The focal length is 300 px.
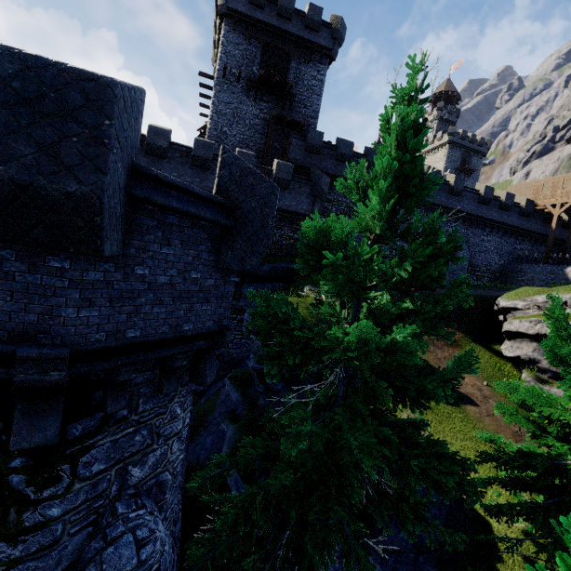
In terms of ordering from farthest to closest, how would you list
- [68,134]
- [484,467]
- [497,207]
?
[497,207] → [484,467] → [68,134]

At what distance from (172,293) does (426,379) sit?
4.98 metres

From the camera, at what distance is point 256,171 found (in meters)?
5.81

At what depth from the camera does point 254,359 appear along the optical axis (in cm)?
1607

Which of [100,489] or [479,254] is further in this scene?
[479,254]

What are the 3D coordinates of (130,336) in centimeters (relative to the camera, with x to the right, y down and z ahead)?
(-234, 77, 449)

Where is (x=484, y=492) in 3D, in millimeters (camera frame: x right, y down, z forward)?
(3493, 3632, 5156)

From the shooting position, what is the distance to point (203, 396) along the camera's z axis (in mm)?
22467

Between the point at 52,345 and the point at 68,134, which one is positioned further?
the point at 52,345

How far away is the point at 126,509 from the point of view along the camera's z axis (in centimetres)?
538

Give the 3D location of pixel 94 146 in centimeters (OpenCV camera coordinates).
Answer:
(-190, -138, 299)

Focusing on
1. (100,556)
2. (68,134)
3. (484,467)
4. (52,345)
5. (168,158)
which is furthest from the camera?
(168,158)

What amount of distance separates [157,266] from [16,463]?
10.9 feet

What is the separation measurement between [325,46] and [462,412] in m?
31.4

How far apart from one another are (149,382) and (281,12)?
32.7m

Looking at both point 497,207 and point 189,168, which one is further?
point 497,207

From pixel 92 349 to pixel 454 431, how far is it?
12731 millimetres

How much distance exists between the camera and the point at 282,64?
28.1 meters

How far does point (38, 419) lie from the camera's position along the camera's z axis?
3800 millimetres

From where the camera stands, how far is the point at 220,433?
1619cm

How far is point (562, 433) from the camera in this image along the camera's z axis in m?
6.74

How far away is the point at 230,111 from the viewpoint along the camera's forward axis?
1046 inches

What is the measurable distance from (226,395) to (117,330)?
55.8ft
